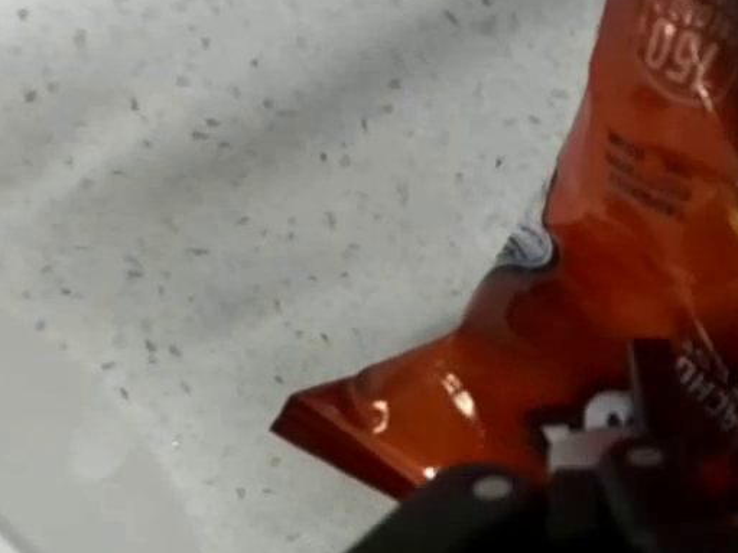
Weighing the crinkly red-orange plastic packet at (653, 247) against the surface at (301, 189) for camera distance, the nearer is the crinkly red-orange plastic packet at (653, 247).
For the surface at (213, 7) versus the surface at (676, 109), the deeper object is the surface at (213, 7).
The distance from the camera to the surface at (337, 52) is 8.4 inches.
